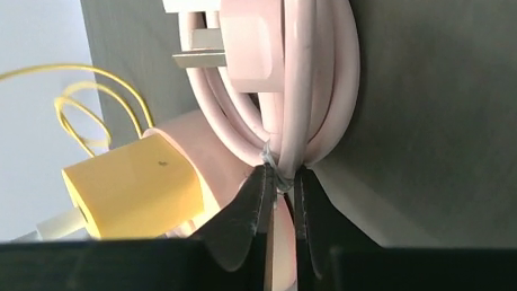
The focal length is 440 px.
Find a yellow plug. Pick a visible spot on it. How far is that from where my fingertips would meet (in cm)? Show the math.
Where the fingertips would meet: pixel (286, 181), depth ≈ 14.9 cm
Yellow plug: pixel (139, 190), depth ≈ 16.7 cm
Forward = object depth - fingertip depth = 16.7 - 14.9 = 1.8 cm
Right of the fingertips ≈ -5.6 cm
Down from the fingertips ≈ 0.6 cm
Straight-line distance = sqrt(forward^2 + right^2 + down^2) = sqrt(1.8^2 + (-5.6)^2 + 0.6^2) = 5.9 cm
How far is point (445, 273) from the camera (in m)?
0.033
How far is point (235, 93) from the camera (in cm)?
16.8
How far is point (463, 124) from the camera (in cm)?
10.6
